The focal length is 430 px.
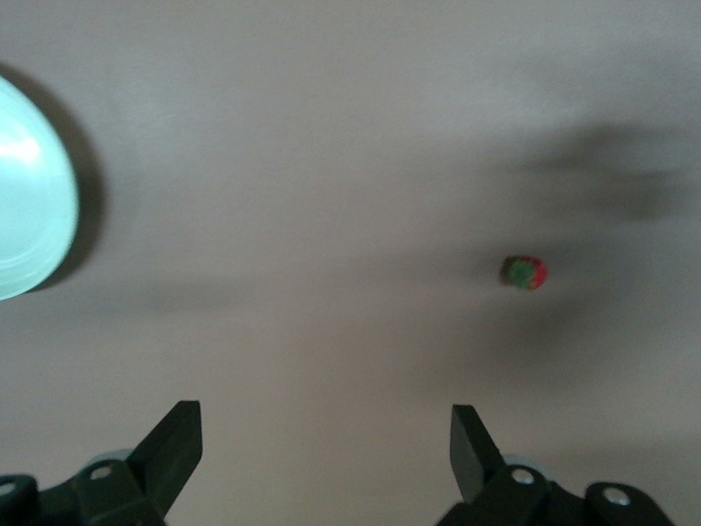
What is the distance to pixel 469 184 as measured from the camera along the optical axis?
379 millimetres

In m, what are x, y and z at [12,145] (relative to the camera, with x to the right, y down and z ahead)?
(-0.276, -0.099, 0.341)

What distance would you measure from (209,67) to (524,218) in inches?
11.86

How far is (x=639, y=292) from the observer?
0.419 m

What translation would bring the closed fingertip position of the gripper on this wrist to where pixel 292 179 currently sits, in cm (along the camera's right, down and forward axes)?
(-4.3, -13.9, 20.5)

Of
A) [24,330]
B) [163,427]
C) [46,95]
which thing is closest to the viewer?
[163,427]

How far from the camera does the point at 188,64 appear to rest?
1.110 feet

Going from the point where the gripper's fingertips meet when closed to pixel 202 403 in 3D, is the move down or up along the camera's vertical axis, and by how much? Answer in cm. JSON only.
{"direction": "down", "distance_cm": 7.5}

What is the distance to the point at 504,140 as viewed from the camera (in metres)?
0.369

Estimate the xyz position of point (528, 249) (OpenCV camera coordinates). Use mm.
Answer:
(165, -17, 399)

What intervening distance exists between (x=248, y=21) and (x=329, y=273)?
218 mm

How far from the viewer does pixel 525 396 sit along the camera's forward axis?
0.446 metres

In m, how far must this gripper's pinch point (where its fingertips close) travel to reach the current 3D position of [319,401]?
0.281

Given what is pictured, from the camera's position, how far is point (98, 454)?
43.7 cm

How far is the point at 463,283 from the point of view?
40.6cm

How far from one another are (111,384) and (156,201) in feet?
0.628

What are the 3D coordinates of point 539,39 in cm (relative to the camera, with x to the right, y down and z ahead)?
(15.3, -18.8, 34.8)

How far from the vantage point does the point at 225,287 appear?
1.290ft

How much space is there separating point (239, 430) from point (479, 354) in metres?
0.259

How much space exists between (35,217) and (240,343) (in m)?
0.205

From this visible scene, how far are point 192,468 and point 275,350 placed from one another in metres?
0.270

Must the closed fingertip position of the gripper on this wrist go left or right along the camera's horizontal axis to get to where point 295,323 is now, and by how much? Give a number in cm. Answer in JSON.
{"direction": "left", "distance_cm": 4.6}

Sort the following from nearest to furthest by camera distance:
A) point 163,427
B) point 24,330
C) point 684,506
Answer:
point 163,427 < point 24,330 < point 684,506

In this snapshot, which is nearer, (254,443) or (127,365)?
(127,365)

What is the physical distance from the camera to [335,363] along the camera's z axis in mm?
422

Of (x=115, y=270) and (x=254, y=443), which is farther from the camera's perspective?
(x=254, y=443)
